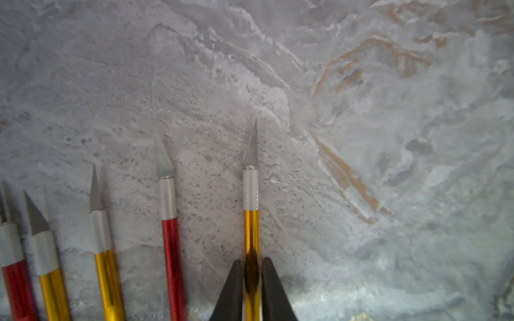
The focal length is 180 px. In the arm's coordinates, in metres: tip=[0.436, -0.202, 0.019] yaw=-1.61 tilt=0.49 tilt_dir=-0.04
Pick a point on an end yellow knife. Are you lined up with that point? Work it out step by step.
End yellow knife: at (251, 228)
Where the gripper would land: (252, 266)
Offset right in the picture ≈ -0.001 m
Offset up in the picture ≈ 0.019 m
Picture right, in the arm's axes = (cos(yaw), sin(yaw)) = (cos(-1.61), sin(-1.61)) = (-0.039, -0.999)
Picture up, in the arm's axes = (-sin(yaw), cos(yaw)) = (0.999, -0.039)
Move = offset right × picture right + offset up × picture up = -0.001 × (-0.039, -0.999) + 0.019 × (0.999, -0.039) = (0.019, 0.000) m
Target = tip + move = (0.436, -0.202) + (0.019, 0.000) = (0.455, -0.202) m
Length of the move = √(0.019² + 0.000²) = 0.019 m
Lined up (within 0.02 m)? 0.019 < 0.02, so yes
